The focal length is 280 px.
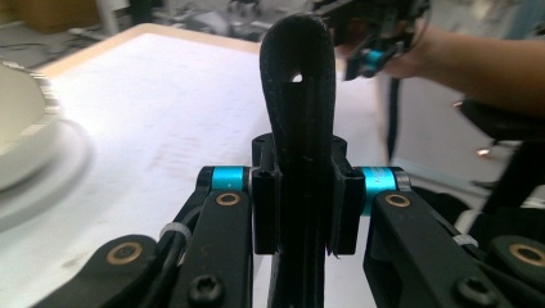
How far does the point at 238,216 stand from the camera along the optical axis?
6.9 cm

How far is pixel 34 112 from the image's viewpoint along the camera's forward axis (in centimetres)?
26.0

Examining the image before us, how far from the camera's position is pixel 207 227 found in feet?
0.210

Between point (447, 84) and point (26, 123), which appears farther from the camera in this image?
point (447, 84)

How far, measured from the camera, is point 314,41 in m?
0.078

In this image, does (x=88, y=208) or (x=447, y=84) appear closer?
(x=88, y=208)

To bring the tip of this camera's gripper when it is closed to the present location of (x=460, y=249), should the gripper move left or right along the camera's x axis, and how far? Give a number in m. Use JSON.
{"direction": "right", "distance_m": 0.029}

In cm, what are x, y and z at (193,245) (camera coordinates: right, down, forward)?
(-1.7, 1.9, 5.8)

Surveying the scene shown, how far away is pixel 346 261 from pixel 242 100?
0.284 meters

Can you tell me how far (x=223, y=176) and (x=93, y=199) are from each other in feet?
0.800

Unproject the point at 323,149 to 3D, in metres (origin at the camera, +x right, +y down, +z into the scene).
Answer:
(0.016, -0.001, 0.086)

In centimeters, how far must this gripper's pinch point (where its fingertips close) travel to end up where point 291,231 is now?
3.0

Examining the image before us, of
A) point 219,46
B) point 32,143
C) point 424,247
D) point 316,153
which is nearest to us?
point 424,247

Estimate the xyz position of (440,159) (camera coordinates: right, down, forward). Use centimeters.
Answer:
(85.7, 2.9, 141.9)

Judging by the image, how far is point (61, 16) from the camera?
6.491 feet

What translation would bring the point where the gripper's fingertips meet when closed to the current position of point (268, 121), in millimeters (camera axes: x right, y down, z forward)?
(-16, -55, 291)

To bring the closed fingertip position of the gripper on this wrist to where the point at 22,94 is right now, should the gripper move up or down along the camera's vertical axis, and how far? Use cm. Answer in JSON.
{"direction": "up", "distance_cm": 6.4}

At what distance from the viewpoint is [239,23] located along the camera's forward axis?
2.162 m

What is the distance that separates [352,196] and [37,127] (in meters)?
0.269

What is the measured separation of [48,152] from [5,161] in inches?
1.38

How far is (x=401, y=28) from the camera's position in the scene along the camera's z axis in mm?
265

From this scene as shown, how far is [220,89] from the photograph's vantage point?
0.460 m

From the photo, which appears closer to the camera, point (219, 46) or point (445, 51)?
point (445, 51)

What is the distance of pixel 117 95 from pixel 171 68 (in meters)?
0.117

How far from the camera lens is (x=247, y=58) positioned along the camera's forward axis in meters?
0.567

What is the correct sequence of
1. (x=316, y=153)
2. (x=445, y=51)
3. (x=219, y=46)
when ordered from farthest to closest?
(x=219, y=46)
(x=445, y=51)
(x=316, y=153)
